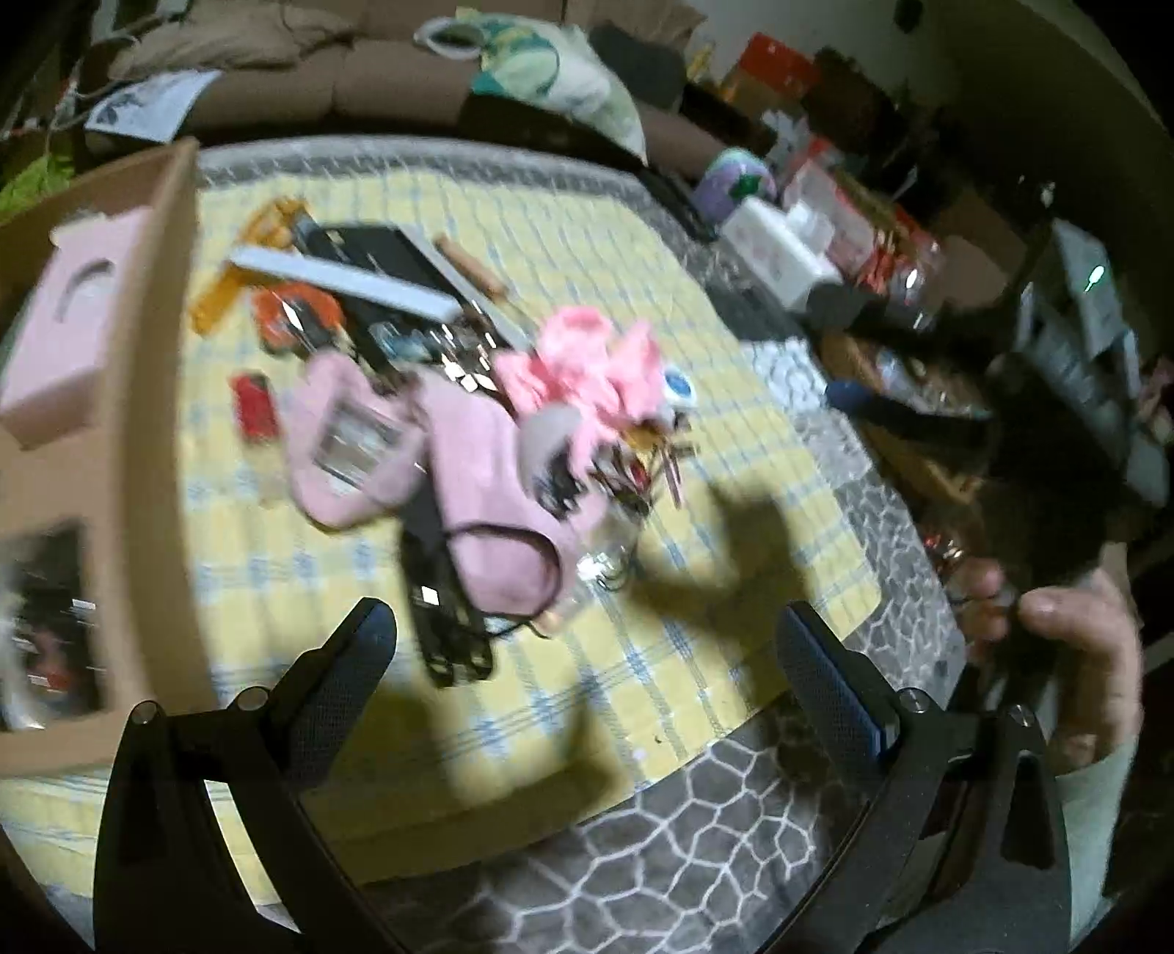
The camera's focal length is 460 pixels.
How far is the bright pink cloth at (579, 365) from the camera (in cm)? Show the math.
Real size ≈ 8.0 cm
Opposite edges: (543, 324), (632, 424)
Size in pixels = sqrt((632 - 543)^2 + (424 - 324)^2) = 134 px
Distance = focal length * real size / size in pixels = 460 * 8.0 / 134 = 27.5 cm
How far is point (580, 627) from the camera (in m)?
0.23
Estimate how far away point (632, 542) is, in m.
0.27
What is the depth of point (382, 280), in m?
0.25
